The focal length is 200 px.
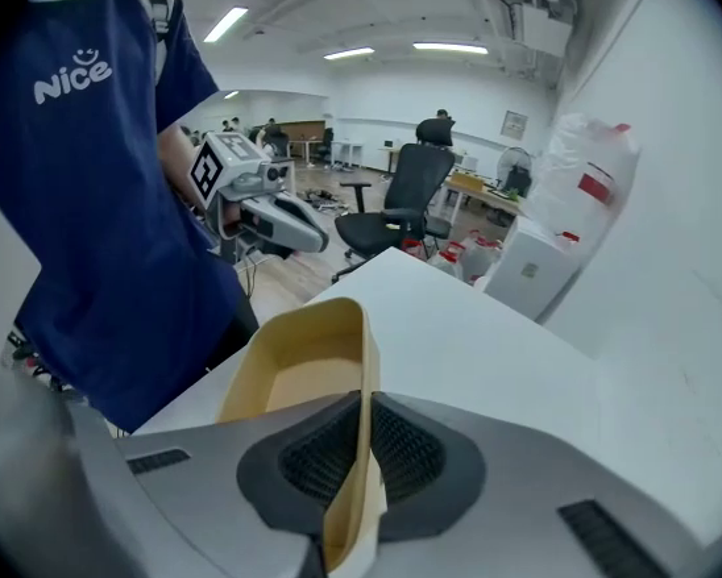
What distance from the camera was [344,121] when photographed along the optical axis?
16.246 feet

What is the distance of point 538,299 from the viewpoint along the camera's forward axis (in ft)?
2.234

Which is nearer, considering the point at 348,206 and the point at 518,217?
the point at 518,217

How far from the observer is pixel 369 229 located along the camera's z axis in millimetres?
1299

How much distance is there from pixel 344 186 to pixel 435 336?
1.332m

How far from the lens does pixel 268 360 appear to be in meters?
0.157

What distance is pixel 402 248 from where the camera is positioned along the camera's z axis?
1.112 m

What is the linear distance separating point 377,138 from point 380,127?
0.334m

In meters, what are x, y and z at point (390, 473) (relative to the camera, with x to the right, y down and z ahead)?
(0.014, 0.089, 0.074)

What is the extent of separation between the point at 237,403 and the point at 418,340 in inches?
10.82

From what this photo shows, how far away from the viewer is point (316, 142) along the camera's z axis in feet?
16.073

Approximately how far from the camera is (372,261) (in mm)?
480

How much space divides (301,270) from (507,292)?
4.901ft

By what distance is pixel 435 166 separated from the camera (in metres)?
1.104

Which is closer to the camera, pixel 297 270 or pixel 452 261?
pixel 452 261

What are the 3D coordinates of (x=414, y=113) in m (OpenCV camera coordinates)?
(1.296, -4.364, 3.926)

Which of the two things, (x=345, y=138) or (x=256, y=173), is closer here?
(x=256, y=173)

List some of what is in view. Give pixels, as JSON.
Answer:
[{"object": "thin tan wall", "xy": [361, 389]}]
